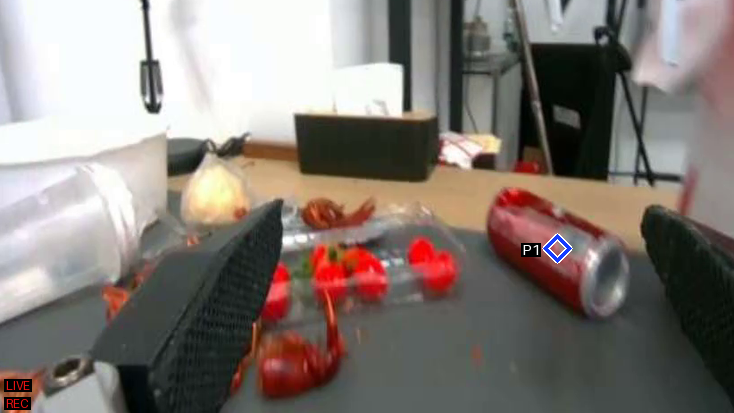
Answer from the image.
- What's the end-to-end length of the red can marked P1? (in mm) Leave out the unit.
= 147
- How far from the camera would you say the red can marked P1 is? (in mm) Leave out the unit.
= 382
